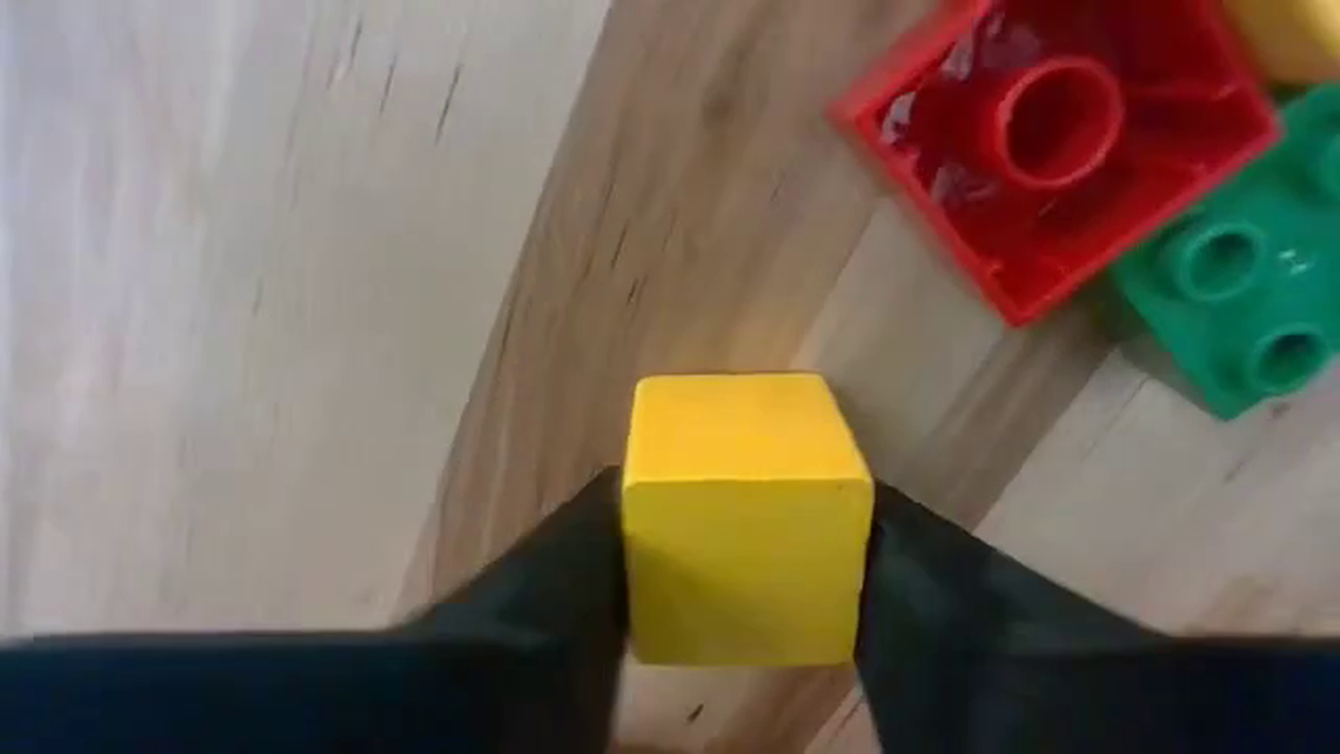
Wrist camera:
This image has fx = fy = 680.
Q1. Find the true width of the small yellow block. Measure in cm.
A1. ~3.0 cm.

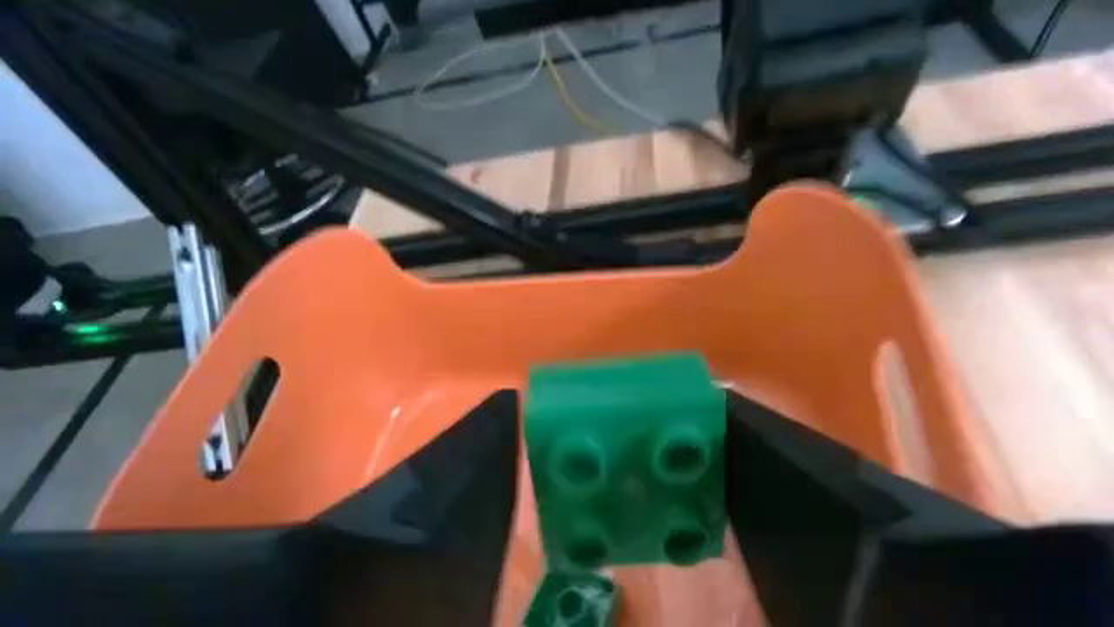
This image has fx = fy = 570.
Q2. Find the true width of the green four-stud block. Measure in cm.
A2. ~3.1 cm.

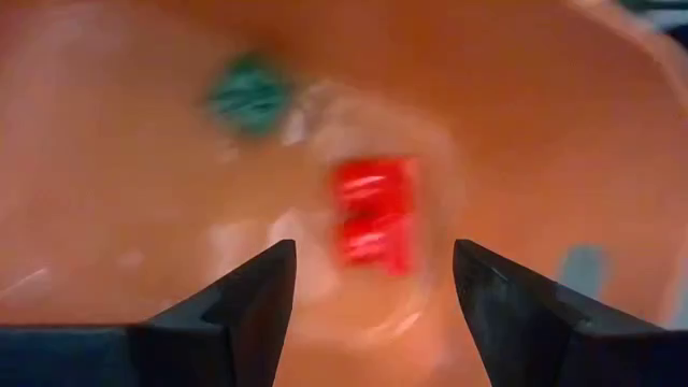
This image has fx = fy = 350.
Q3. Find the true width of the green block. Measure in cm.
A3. ~3.7 cm.

